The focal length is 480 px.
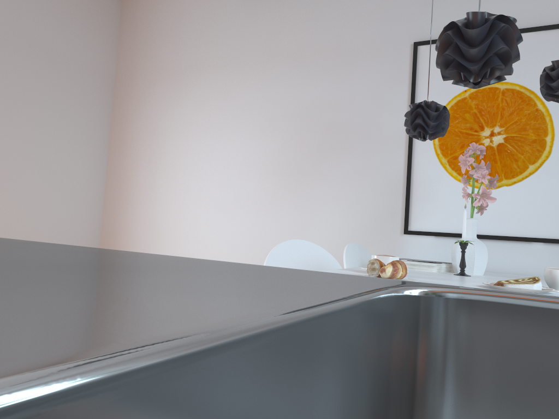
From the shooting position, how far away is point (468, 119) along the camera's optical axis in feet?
8.15

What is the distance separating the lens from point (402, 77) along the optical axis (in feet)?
8.78

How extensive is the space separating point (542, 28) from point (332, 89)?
1.10 meters

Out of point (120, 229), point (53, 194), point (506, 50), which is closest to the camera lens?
point (506, 50)

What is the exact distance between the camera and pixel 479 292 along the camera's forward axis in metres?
0.22

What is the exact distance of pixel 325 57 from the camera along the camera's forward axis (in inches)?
115

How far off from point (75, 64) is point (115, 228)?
121 centimetres

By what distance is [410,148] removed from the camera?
2604 mm

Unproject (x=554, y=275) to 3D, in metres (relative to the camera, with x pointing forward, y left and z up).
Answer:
(1.41, -0.85, -0.21)

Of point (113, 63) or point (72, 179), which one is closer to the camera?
point (72, 179)

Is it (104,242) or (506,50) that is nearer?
(506,50)

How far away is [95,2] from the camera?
3564mm

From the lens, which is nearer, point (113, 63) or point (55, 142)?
point (55, 142)

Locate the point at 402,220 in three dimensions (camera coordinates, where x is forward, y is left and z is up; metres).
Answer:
(2.61, -0.74, -0.09)

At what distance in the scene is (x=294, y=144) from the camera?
9.71 feet

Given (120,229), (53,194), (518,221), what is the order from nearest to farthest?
(518,221), (53,194), (120,229)

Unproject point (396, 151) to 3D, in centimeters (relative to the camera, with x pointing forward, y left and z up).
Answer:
(266, -72, 29)

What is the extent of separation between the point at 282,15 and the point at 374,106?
90 centimetres

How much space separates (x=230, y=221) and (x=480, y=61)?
182 cm

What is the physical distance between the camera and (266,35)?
10.3 ft

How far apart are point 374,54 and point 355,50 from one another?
12 cm

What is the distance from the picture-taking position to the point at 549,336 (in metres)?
0.20

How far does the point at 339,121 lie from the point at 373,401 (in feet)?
8.97
